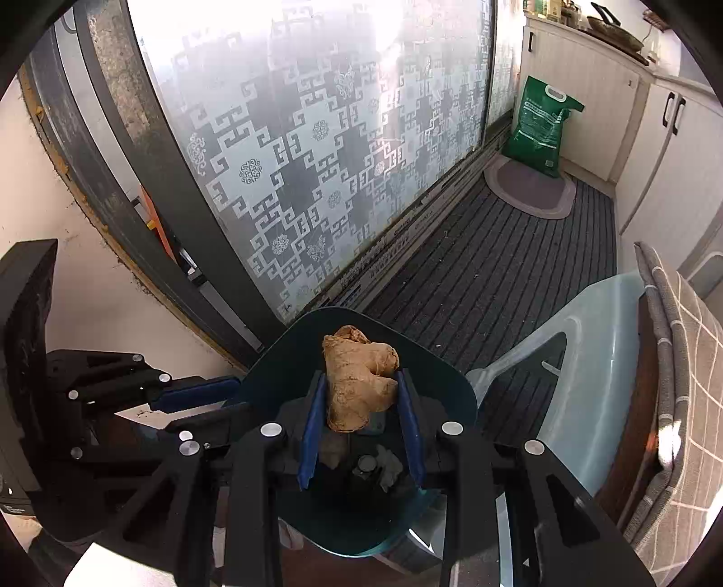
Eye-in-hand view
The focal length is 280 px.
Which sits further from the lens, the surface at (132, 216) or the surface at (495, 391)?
surface at (495, 391)
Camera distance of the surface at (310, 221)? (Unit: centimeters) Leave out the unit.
38.1
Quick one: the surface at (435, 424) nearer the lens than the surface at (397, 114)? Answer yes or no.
yes
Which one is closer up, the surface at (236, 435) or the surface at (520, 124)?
surface at (236, 435)
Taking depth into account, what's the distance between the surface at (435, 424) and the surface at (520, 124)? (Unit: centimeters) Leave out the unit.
129.0
